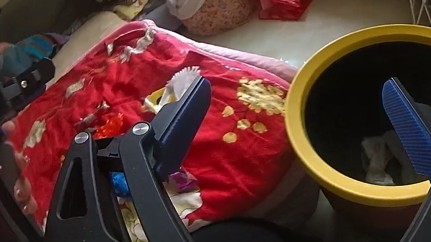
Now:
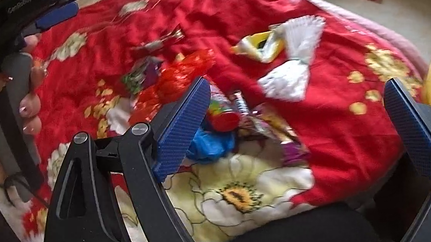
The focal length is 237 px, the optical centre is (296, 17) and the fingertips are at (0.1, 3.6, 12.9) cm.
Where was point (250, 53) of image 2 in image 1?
[151, 109]
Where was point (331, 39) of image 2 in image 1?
[212, 82]
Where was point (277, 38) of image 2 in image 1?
[170, 91]
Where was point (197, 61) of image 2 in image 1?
[111, 124]
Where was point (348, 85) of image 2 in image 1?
[222, 119]
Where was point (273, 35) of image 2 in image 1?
[166, 90]
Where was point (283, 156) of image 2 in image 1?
[177, 185]
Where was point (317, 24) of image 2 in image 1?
[193, 73]
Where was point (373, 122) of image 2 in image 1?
[245, 146]
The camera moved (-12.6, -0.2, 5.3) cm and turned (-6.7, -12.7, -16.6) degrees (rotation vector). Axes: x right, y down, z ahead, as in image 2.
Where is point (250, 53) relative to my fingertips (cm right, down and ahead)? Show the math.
Match in image 1: (151, 109)
Lens distortion: too large to triangulate
Depth by eye ≈ 31.2 cm
Right of the camera ≈ -6.2 cm
Down from the camera ≈ 4.9 cm
From the fingertips = (right, down, depth) - fingertips = (-6.2, 4.9, 31.2) - (0.1, 3.6, 12.9) = (-6.3, 1.3, 18.3) cm
Is that point where the fingertips would close? no
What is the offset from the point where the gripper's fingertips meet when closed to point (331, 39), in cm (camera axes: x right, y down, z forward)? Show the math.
Match in image 1: (212, 82)
Lens distortion: too large to triangulate
Depth by eye ≈ 33.6 cm
Right of the camera = (x - centre x) · depth / focal length = (331 - 296) · 33.6 / 237 = 5.0 cm
Down from the camera = (y - centre y) · depth / focal length = (39 - 17) · 33.6 / 237 = 3.1 cm
From the fingertips = (right, down, depth) - fingertips = (5.0, 3.1, 33.6) - (0.1, 3.6, 12.9) = (4.9, -0.5, 20.7) cm
Is that point where the fingertips would close? no
